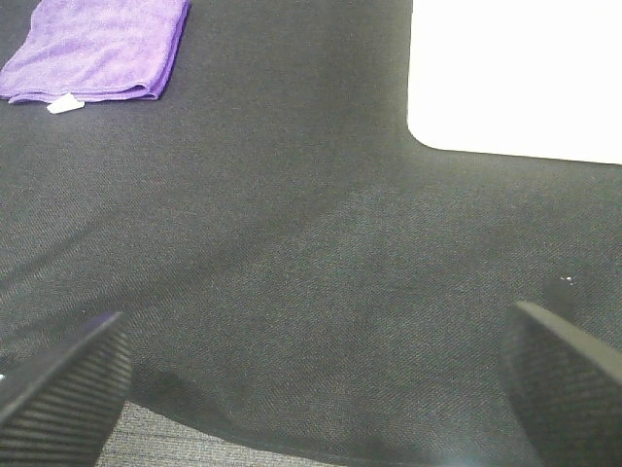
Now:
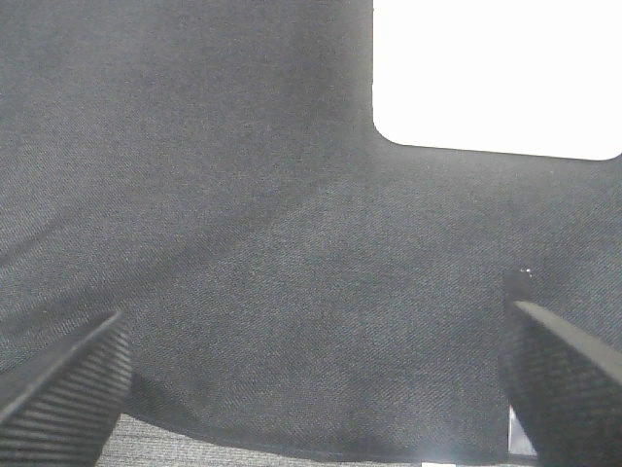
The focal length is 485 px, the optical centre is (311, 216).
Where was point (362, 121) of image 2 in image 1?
[397, 124]
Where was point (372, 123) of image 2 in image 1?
[407, 126]
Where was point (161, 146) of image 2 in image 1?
[196, 149]
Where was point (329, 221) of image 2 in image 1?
[363, 225]
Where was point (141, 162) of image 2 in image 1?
[176, 165]
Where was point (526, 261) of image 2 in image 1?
[566, 268]
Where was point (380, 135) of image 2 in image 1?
[415, 140]
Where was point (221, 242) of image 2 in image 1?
[255, 245]
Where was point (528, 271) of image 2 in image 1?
[568, 279]
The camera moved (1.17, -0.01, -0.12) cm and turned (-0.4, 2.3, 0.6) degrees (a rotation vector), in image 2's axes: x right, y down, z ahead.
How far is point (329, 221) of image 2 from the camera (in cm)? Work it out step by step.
In image 1: (363, 225)
Lens distortion: small
Without the rotation = (363, 225) rotated by (0.4, -2.3, -0.6) degrees = (343, 221)
Parallax in x = 343 - 329 = 14 px
Pixels from centre = 343 - 311 = 32 px
Depth = (focal length * move right - pixels from centre * move ahead) / parallax = (485 * 1.17 - 32 * (-0.12)) / 14 = (567.45 - (-3.84)) / 14 = 571.29 / 14 = 40.8 cm
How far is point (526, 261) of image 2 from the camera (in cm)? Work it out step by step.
In image 1: (566, 268)
Lens distortion: small
Without the rotation = (566, 268) rotated by (0.4, -2.3, -0.6) degrees = (542, 261)
Parallax in x = 542 - 526 = 16 px
Pixels from centre = 542 - 311 = 231 px
Depth = (focal length * move right - pixels from centre * move ahead) / parallax = (485 * 1.17 - 231 * (-0.12)) / 16 = (567.45 - (-27.72)) / 16 = 595.17 / 16 = 37.2 cm
